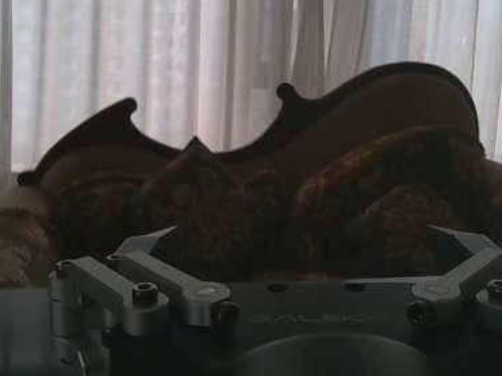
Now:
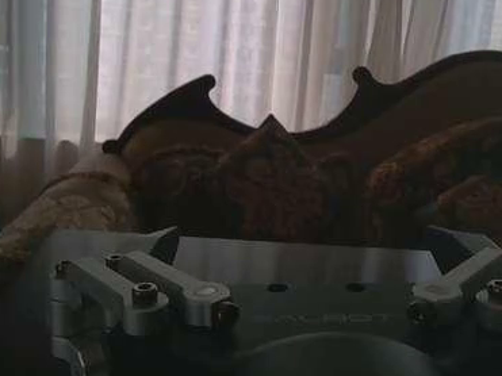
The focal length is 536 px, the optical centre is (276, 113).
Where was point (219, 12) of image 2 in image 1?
[140, 31]
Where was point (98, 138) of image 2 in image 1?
[15, 167]
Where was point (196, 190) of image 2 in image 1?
[120, 219]
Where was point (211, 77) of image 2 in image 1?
[133, 100]
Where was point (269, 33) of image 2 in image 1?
[193, 50]
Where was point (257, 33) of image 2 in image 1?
[180, 50]
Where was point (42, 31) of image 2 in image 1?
out of view
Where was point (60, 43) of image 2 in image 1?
out of view
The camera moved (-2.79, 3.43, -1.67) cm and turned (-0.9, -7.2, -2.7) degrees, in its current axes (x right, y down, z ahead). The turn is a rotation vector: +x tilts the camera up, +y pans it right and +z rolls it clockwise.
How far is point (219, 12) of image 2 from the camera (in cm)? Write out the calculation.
In image 1: (140, 31)
Lens distortion: small
Corrected for the turn = (140, 31) rotated by (0.9, 7.2, 2.7) degrees = (214, 20)
Disparity in y = 20 - 12 = 8 px, too small to triangulate
Depth ≈ 246.7 cm
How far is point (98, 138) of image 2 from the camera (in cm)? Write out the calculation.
In image 1: (15, 167)
Lens distortion: small
Corrected for the turn = (15, 167) rotated by (0.9, 7.2, 2.7) degrees = (92, 146)
Disparity in y = 146 - 138 = 8 px, too small to triangulate
Depth ≈ 247.3 cm
